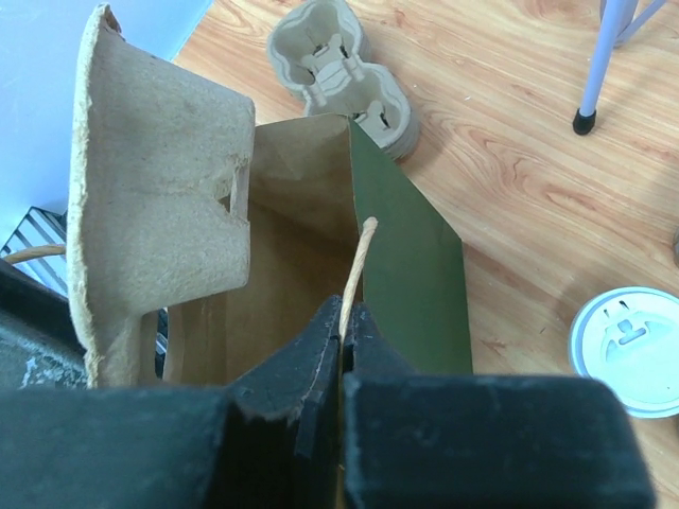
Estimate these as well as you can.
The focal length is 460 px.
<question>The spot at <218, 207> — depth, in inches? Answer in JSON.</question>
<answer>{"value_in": 5.5}</answer>
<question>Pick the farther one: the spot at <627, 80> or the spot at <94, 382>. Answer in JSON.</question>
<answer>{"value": "spot at <627, 80>"}</answer>
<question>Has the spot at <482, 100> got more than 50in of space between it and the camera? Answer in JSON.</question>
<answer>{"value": false}</answer>
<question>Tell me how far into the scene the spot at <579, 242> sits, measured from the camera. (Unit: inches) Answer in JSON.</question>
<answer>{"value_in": 16.5}</answer>
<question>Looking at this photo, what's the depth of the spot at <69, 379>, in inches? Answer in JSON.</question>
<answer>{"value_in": 5.4}</answer>
